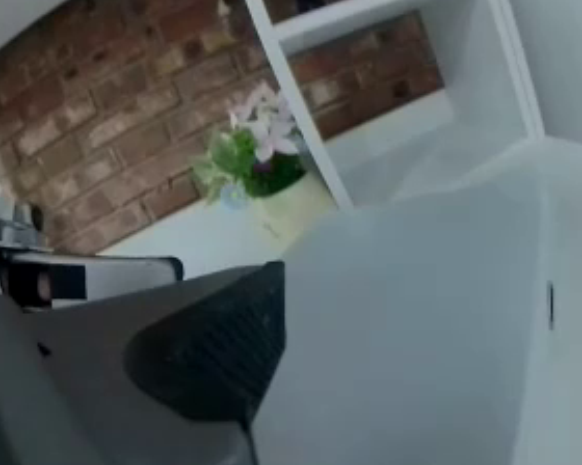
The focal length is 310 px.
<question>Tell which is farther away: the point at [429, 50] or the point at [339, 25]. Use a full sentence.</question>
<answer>Of the point at [429, 50] and the point at [339, 25], the one with the larger depth is the point at [429, 50].</answer>
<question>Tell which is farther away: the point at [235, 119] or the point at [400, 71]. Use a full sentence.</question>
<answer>Of the point at [235, 119] and the point at [400, 71], the one with the larger depth is the point at [400, 71].</answer>
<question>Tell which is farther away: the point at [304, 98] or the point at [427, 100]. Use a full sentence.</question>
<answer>Of the point at [304, 98] and the point at [427, 100], the one with the larger depth is the point at [304, 98].</answer>
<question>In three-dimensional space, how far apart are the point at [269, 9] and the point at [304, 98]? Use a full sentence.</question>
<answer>Going straight from the point at [269, 9] to the point at [304, 98] covers 18.9 cm.</answer>
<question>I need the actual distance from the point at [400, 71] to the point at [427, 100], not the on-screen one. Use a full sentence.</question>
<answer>The straight-line distance between the point at [400, 71] and the point at [427, 100] is 11.4 cm.</answer>
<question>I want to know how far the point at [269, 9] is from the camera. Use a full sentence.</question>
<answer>Along the camera's viewing axis, the point at [269, 9] is 53.2 cm out.</answer>
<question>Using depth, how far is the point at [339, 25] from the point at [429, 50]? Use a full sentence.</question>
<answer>The Euclidean distance from the point at [339, 25] to the point at [429, 50] measures 34.7 cm.</answer>
